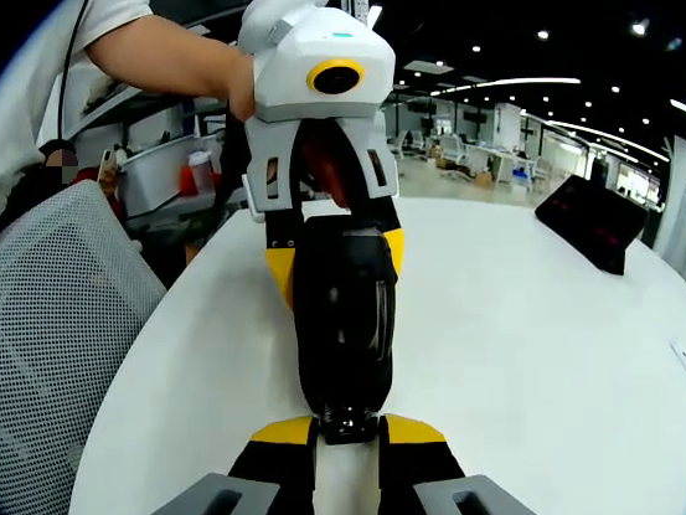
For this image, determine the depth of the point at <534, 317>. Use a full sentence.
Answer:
The estimated depth of the point at <534, 317> from the camera is 19 cm.
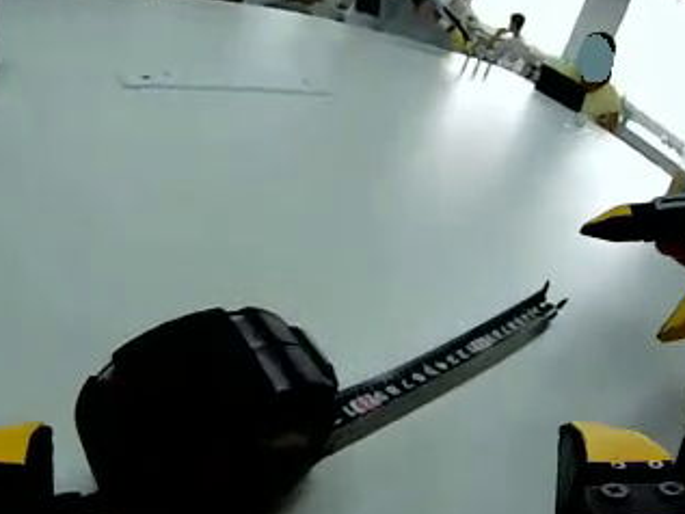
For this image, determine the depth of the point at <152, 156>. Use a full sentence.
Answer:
The estimated depth of the point at <152, 156> from the camera is 34 cm.
